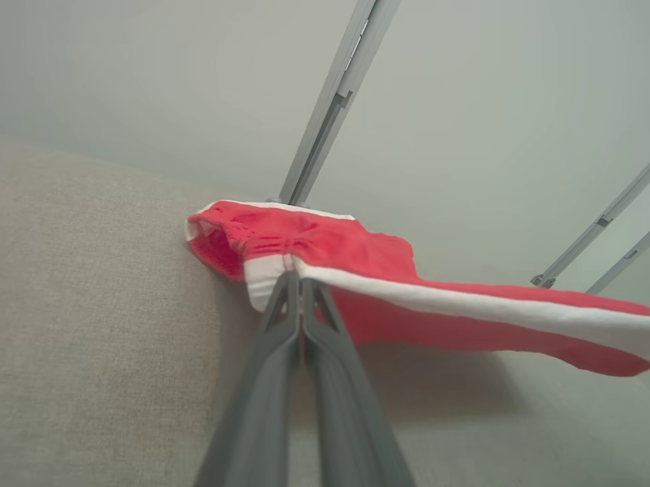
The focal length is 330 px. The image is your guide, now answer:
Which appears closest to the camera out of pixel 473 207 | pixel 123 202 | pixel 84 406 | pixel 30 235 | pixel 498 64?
pixel 84 406

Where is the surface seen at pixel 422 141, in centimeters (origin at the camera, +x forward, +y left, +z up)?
(77.2, -22.1, 23.2)

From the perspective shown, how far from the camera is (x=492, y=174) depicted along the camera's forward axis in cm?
87.9

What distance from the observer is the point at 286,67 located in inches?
23.69

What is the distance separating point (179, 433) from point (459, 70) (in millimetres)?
786

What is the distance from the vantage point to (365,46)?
2.072 feet

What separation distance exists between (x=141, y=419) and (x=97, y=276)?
3.94 inches

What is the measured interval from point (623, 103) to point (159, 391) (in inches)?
45.88

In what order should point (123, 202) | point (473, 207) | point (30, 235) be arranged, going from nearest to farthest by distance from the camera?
1. point (30, 235)
2. point (123, 202)
3. point (473, 207)

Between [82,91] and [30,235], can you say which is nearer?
[30,235]

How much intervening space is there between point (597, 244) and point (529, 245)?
26.1 cm

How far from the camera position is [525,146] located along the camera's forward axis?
0.854 m

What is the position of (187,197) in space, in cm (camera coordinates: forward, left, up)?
(34.0, 14.3, 4.8)

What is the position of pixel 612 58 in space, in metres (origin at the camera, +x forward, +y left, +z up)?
(0.770, -0.654, 0.422)

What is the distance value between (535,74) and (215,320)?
86.2 cm

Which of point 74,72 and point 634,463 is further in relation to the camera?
point 74,72

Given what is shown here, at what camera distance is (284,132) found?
67.0 cm

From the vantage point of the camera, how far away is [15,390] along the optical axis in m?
0.134

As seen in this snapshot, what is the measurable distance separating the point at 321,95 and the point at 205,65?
0.218 metres

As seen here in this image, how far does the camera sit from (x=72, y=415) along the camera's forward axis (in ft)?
0.450

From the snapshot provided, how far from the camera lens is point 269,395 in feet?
0.208

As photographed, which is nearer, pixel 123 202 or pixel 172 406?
pixel 172 406

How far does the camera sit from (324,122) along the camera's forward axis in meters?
0.691
